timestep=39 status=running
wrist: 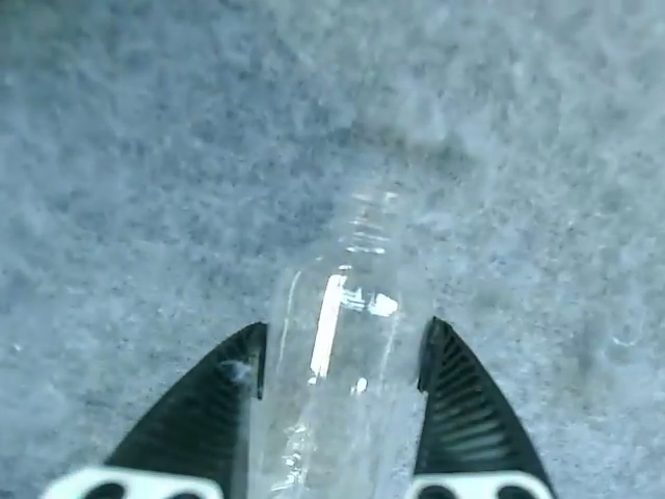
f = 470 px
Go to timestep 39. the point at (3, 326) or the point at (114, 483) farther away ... The point at (3, 326)
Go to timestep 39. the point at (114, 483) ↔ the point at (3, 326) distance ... 0.091 meters
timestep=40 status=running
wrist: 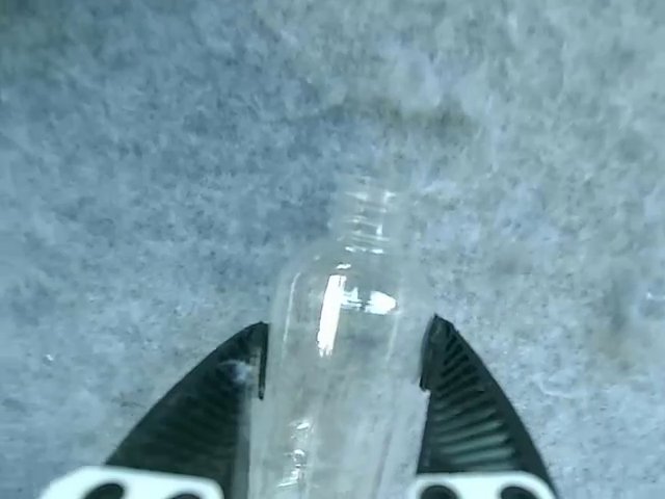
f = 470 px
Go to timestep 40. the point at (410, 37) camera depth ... 0.116 meters
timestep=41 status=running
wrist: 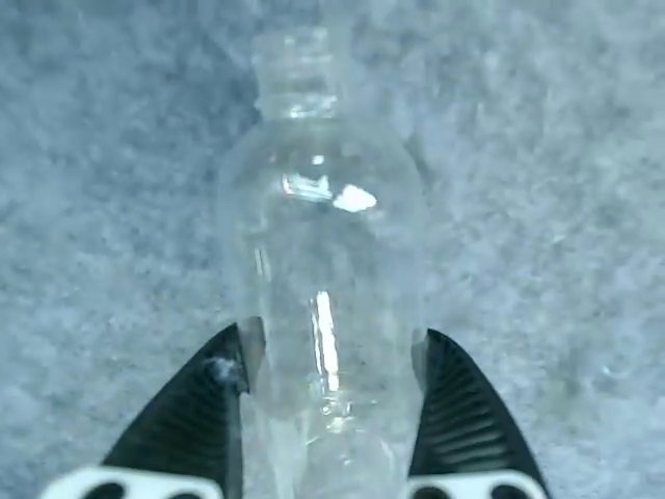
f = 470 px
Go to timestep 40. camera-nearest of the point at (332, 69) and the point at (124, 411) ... The point at (332, 69)
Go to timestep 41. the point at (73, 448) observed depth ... 0.153 meters
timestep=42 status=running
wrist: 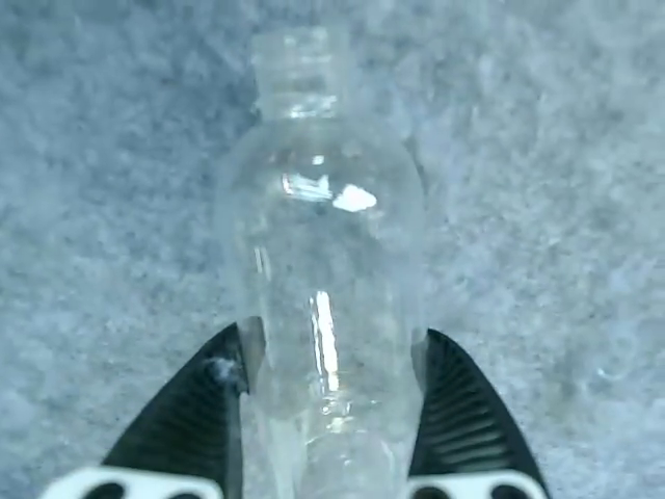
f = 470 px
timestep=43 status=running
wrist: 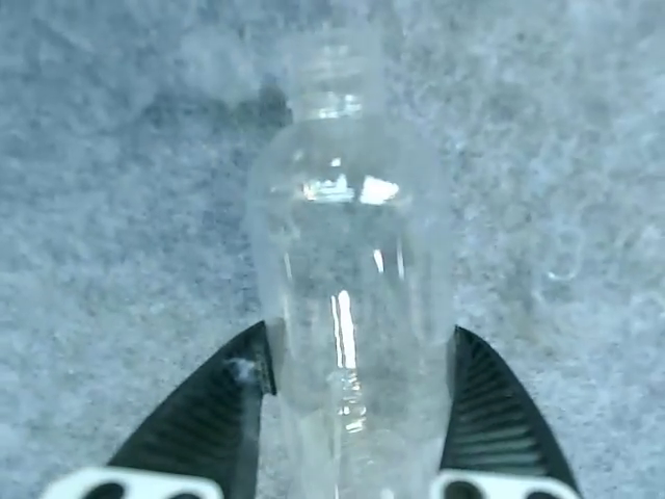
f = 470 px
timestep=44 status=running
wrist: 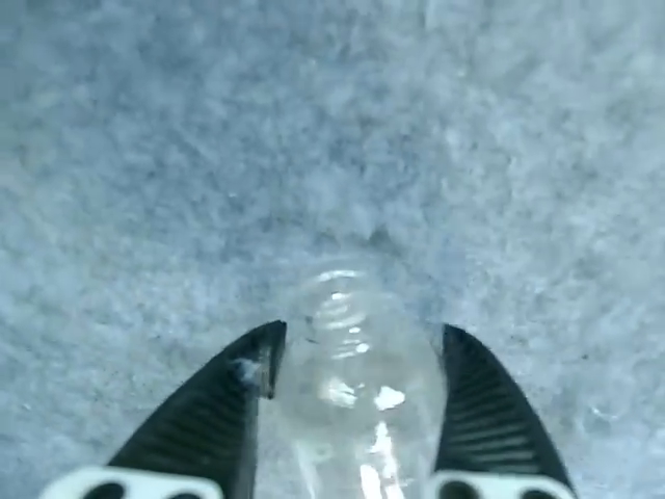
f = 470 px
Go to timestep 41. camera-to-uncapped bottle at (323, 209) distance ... 0.108 meters
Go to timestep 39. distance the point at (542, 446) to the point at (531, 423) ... 0.011 meters
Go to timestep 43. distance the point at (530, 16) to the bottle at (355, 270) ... 0.067 meters
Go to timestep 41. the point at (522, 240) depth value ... 0.118 meters
